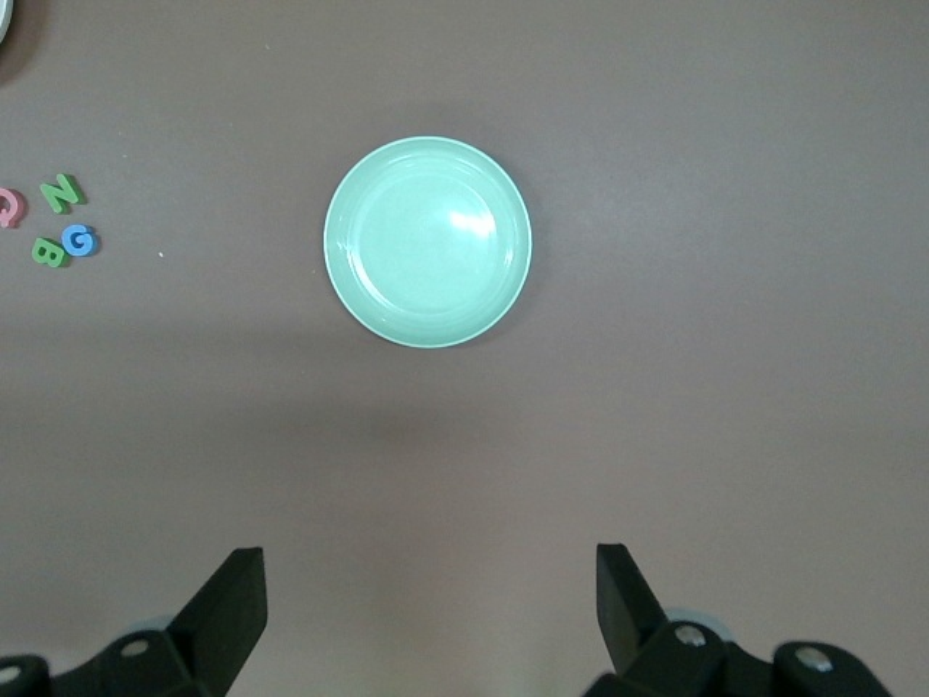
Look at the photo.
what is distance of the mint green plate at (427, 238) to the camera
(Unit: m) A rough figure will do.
0.55
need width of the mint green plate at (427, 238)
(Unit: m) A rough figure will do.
0.20
